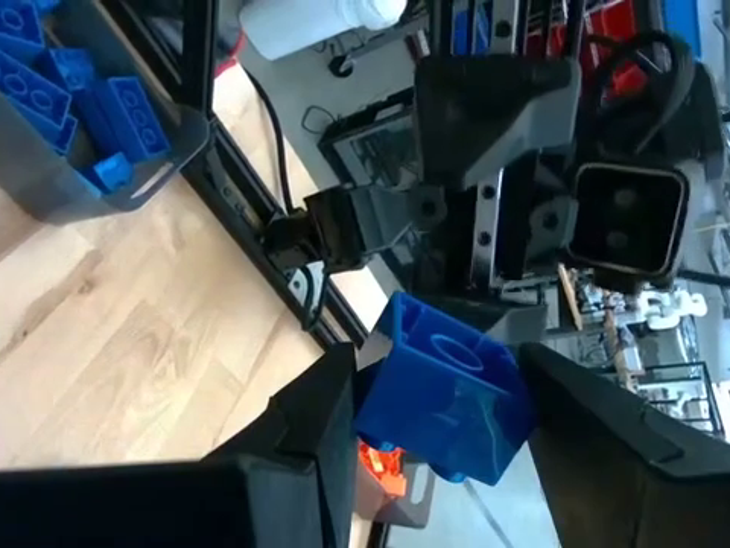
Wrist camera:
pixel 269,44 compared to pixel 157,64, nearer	pixel 157,64
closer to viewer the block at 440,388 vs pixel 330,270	block at 440,388
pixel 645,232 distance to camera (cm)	21
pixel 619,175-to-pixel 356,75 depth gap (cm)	259
